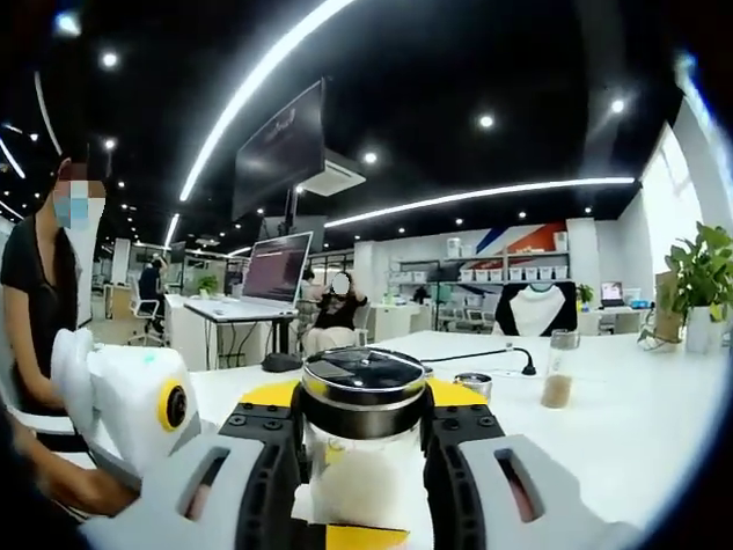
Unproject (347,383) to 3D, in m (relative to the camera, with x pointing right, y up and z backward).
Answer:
(-0.007, -0.041, -0.086)

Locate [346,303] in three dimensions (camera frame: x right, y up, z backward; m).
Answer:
(-0.185, -0.273, -2.291)

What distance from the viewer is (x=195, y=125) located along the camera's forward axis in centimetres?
206.0

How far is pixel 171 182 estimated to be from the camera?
3203mm

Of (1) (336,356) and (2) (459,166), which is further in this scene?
(2) (459,166)

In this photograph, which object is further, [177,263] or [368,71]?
[177,263]

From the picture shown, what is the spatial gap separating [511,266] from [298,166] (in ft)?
15.920

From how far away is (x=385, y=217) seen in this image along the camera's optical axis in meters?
5.439

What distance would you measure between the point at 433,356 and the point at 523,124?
2.963 meters

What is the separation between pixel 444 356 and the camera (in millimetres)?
670

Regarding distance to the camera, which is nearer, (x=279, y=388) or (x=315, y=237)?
(x=279, y=388)

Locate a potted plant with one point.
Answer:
(698, 280)

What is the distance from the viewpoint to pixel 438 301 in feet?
12.170

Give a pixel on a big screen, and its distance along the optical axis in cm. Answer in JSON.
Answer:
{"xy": [281, 153], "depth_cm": 67.9}

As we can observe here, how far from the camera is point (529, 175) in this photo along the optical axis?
10.157 ft

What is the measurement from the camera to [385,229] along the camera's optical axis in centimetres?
597.1

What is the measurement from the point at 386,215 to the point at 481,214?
2.170 metres

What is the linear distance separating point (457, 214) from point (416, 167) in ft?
7.002

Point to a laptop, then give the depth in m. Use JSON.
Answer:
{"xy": [276, 272], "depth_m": 0.747}

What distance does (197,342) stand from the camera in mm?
1490
